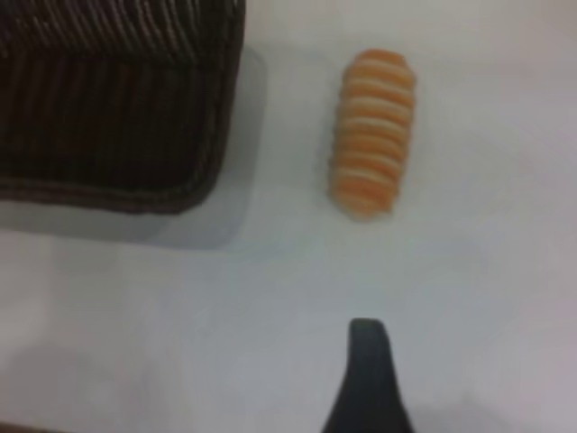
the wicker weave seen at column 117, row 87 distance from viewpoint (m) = 0.509
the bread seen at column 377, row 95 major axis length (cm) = 14.2
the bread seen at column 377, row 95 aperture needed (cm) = 5.9
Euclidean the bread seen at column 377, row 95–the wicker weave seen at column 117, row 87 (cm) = 23.9
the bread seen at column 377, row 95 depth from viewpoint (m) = 0.442
